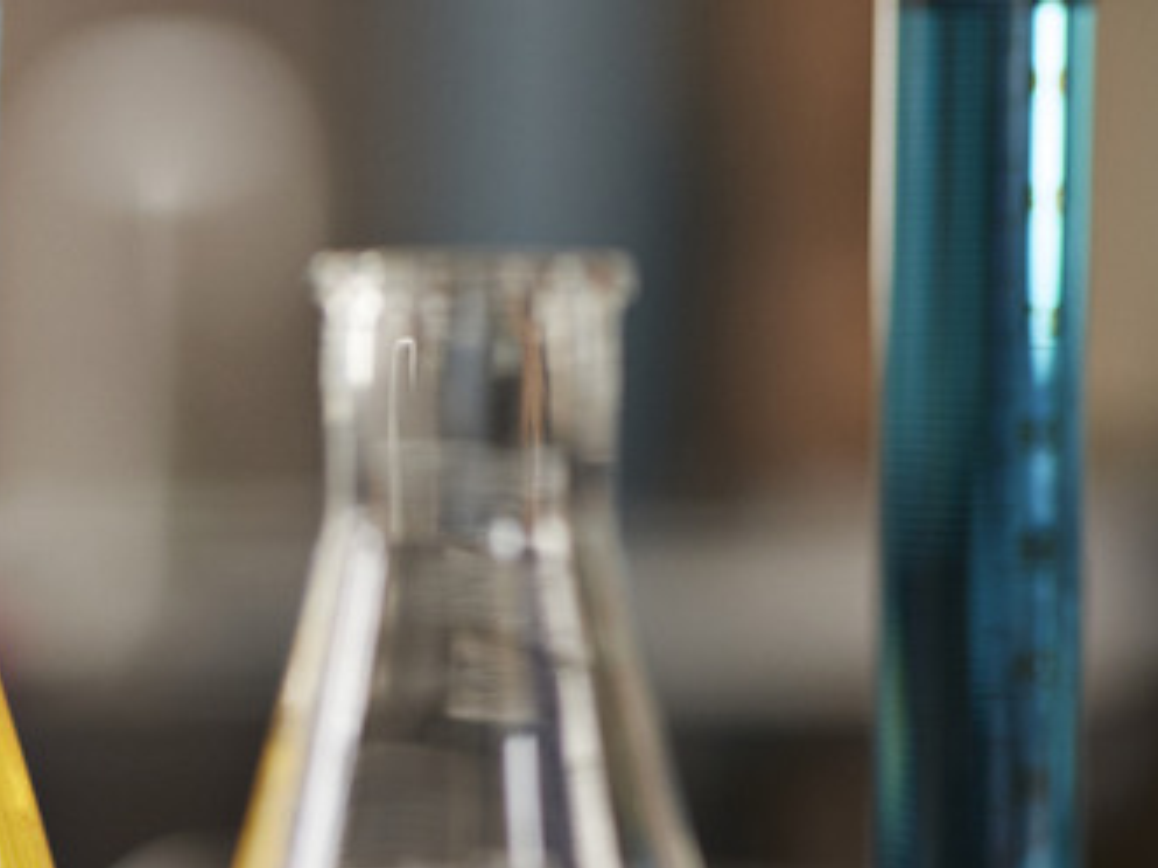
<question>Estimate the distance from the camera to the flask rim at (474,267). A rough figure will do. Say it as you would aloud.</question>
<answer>Twenty-six inches</answer>
